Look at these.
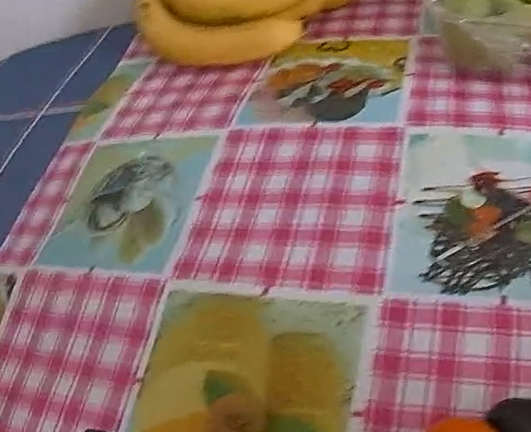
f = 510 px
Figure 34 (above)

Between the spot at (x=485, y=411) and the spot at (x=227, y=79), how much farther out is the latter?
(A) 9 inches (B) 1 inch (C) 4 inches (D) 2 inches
(A)
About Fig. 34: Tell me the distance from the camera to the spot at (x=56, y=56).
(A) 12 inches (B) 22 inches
(B)
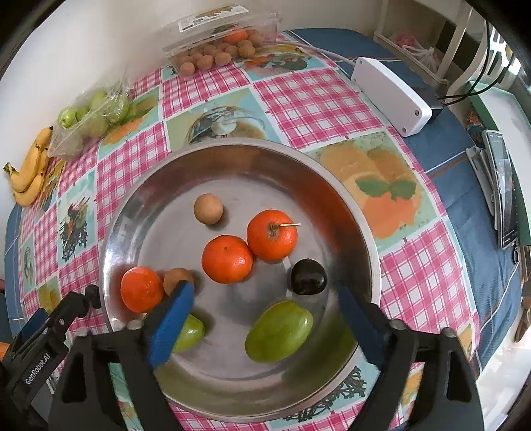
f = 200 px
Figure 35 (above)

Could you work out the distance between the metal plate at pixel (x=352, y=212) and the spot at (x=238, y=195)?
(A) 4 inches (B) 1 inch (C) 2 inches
(A)
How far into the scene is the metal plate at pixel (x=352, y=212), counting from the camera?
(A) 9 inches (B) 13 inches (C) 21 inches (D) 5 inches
(D)
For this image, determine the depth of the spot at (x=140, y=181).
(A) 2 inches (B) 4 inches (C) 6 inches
(C)
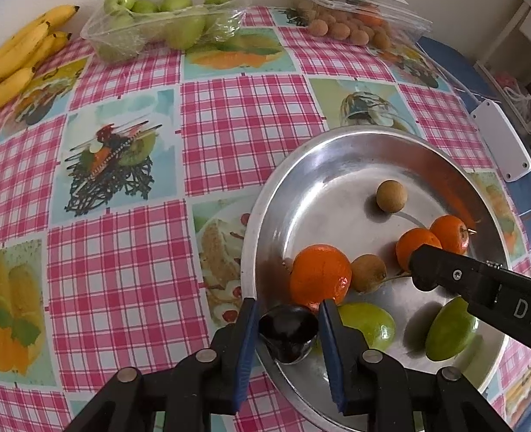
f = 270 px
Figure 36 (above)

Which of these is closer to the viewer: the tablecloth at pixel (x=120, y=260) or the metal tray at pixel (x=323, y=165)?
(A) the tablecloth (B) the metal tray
(A)
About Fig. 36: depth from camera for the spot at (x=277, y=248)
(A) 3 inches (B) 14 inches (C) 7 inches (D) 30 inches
(C)
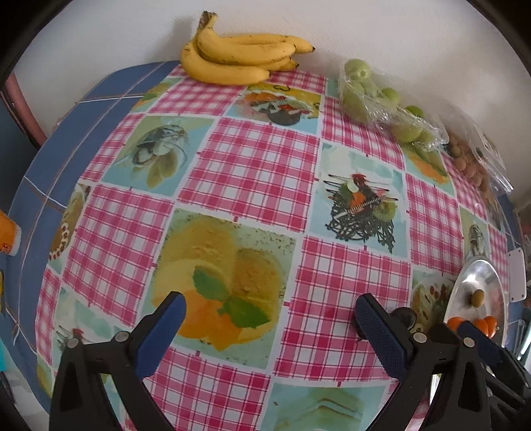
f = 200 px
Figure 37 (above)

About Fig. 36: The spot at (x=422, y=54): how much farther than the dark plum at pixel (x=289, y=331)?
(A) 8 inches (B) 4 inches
(A)
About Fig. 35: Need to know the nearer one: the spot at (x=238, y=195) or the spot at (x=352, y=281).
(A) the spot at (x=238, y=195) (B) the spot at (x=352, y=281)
(B)
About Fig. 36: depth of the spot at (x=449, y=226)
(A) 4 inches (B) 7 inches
(B)
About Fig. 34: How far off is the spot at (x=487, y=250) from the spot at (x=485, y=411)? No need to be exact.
3 inches
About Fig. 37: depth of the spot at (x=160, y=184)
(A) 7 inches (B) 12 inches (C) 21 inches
(A)
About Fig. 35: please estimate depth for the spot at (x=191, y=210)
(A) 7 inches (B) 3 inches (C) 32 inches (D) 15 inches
(A)
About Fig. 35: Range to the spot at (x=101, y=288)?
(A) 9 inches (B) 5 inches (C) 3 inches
(B)
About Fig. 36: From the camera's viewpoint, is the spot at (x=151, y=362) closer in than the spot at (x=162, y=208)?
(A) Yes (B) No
(A)
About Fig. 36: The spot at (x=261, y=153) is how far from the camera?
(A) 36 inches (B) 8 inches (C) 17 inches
(B)
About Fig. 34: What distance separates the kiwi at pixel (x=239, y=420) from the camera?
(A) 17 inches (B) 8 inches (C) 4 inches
(B)
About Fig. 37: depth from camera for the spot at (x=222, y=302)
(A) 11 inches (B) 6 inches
(B)
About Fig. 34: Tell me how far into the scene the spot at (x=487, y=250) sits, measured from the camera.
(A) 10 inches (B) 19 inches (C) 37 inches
(A)
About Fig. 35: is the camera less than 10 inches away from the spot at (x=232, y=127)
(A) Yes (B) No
(A)
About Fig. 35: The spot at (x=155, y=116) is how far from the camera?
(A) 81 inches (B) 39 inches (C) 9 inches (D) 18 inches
(C)
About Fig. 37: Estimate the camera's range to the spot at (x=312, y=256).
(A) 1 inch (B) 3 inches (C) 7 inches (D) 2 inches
(C)
